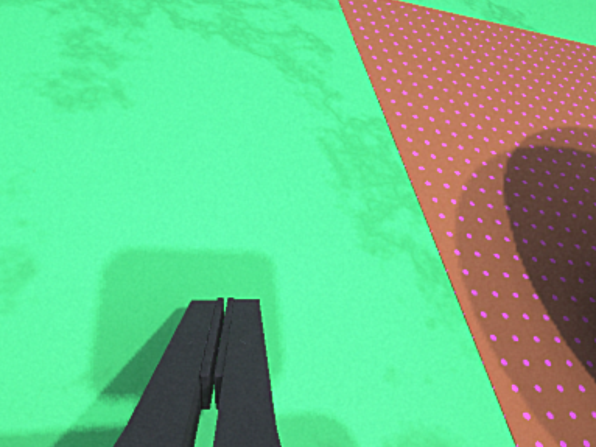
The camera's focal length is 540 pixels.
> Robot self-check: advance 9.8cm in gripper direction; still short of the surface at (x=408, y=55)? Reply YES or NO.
YES
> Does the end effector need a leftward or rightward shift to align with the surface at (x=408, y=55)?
It's right for the surface at (x=408, y=55).
